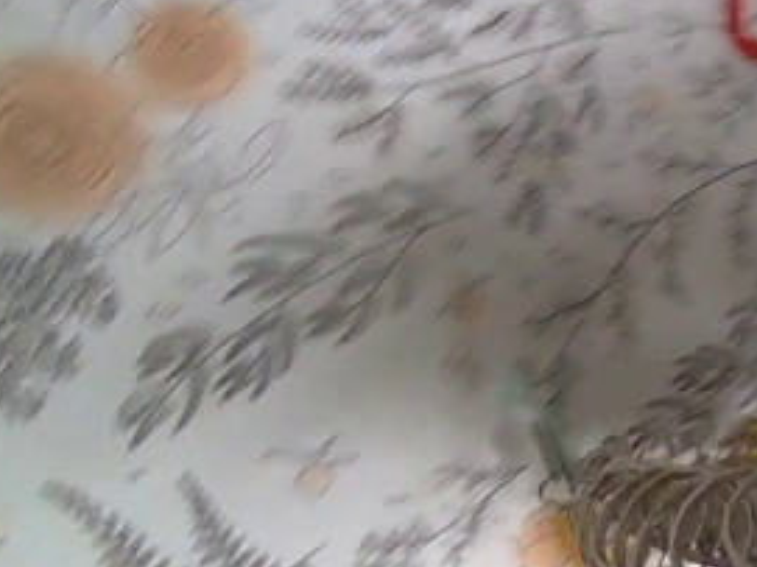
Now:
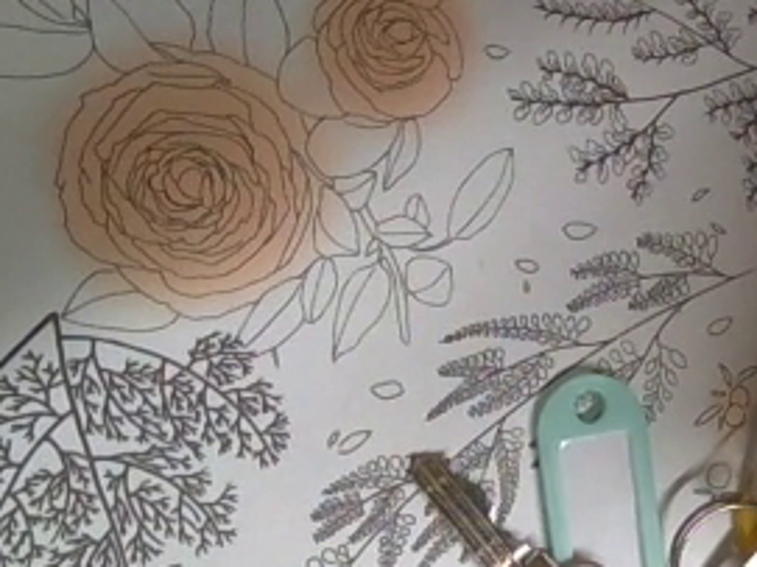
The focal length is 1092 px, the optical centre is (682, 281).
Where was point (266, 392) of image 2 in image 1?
[104, 275]
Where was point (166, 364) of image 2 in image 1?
[31, 253]
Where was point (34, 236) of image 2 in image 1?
out of view
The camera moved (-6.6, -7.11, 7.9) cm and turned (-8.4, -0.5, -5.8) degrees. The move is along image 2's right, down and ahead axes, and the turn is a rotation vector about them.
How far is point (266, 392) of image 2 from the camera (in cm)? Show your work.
Same point in image 1: (104, 275)
Lens distortion: small
Without the rotation = (104, 275) rotated by (8.4, 0.5, 5.8) degrees = (119, 55)
Parallax in y = 55 − 392 = -337 px
Pixels from centre = 55 − 281 = -226 px
Depth = (focal length × move down − pixels from centre × move ahead) ÷ parallax = (1092 × (-7.11) − (-226) × 7.9) ÷ (-337) = (-7764.12 − (-1785.4)) ÷ (-337) = -5978.72 ÷ (-337) = 17.7 cm
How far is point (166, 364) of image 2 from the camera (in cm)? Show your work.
Same point in image 1: (31, 253)
Lens distortion: too large to triangulate
Estimated depth ≈ 17.0 cm
